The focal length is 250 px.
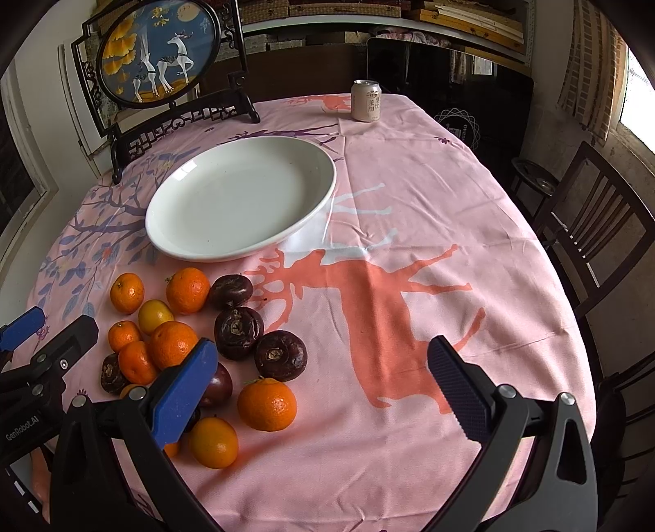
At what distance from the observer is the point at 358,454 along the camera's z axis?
0.452 feet

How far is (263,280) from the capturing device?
0.236 metres

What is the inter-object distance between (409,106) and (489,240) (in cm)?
47.8

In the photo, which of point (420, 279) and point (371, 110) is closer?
point (420, 279)

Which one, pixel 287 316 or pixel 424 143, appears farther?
pixel 424 143

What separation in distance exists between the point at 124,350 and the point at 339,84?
4.159 ft

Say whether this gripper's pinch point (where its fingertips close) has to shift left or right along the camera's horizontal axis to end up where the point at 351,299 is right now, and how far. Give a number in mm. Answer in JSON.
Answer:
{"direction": "right", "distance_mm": 23}

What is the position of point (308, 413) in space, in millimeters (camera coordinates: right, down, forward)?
(-11, 106, 162)

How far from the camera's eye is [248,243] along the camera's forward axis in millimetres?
260

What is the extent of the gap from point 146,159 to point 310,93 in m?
0.874

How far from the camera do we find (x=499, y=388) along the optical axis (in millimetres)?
62

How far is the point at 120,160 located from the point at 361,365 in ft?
2.249

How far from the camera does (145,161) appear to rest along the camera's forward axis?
1.469ft

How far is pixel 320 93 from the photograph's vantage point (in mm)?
1006

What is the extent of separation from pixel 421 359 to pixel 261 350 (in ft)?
0.410

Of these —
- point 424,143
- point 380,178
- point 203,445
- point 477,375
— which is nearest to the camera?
point 477,375

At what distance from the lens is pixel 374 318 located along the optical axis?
20.7cm

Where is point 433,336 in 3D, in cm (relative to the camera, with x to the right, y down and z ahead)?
(9.1, 5.8, 19.1)

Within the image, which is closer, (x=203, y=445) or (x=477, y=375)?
(x=477, y=375)

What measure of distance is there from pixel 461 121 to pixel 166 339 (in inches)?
55.54

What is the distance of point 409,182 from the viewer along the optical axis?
1.051 ft

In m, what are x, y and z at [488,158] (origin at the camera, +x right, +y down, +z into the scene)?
(0.925, -0.617, 1.105)

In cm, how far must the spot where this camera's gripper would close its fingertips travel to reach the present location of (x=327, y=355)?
7.1

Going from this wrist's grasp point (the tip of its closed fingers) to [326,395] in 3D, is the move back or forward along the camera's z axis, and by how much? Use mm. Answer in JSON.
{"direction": "forward", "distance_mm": 42}

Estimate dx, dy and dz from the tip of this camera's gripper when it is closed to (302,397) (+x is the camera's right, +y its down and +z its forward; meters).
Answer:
(-0.018, 0.061, 0.042)

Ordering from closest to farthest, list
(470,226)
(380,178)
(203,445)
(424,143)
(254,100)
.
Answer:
(203,445) → (470,226) → (380,178) → (424,143) → (254,100)

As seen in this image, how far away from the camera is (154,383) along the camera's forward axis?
67mm
